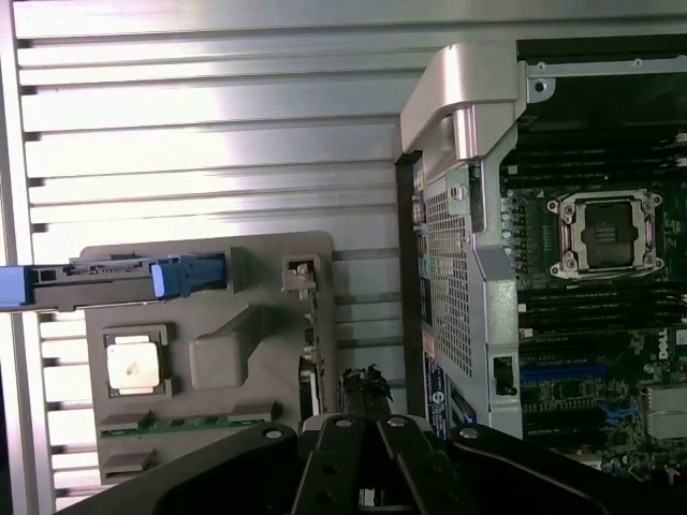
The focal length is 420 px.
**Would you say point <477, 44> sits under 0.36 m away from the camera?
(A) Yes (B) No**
(A)

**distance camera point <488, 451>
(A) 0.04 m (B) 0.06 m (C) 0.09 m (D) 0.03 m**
(C)

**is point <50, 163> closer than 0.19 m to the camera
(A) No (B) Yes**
(A)

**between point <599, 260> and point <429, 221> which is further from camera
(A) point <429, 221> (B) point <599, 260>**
(B)

